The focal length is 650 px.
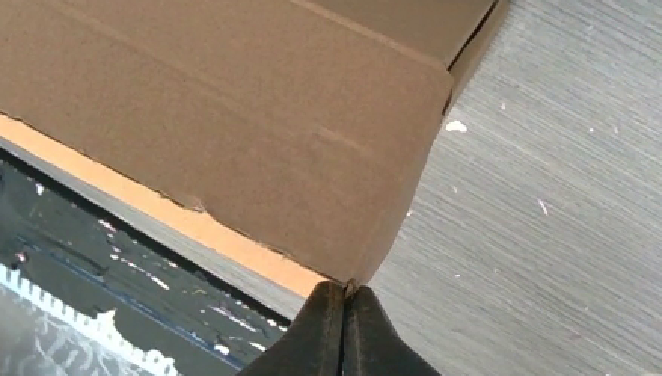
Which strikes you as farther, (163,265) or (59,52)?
(163,265)

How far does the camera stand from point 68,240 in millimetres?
501

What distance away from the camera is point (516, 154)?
0.345 meters

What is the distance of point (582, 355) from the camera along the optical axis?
39.0cm

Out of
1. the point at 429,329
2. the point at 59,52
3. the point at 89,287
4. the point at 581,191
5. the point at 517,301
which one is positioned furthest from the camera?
the point at 89,287

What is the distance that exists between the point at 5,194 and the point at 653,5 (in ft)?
1.482

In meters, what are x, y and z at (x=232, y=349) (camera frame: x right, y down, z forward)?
(-0.074, 0.123, 0.494)

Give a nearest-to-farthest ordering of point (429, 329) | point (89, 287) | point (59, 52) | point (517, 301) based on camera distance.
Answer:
point (59, 52) → point (517, 301) → point (429, 329) → point (89, 287)

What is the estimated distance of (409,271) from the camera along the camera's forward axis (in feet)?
1.331

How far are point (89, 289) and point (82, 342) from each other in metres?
0.066

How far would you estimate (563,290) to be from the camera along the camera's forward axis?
37.4 cm

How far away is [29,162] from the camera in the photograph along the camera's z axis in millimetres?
479

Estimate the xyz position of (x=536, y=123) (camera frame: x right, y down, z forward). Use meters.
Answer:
(0.106, -0.033, 0.333)

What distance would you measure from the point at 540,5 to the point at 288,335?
250mm

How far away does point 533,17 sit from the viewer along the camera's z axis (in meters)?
0.310

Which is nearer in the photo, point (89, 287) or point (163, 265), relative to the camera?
point (163, 265)

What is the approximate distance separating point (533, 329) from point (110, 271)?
31.2 cm

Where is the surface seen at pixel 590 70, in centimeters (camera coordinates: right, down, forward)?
(12.5, -5.7, 31.2)

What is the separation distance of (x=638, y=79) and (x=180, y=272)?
12.84 inches

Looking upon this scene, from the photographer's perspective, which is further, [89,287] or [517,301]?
[89,287]

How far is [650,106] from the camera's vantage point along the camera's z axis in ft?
1.016

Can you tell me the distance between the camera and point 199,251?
46.1 centimetres

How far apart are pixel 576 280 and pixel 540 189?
6.2 cm
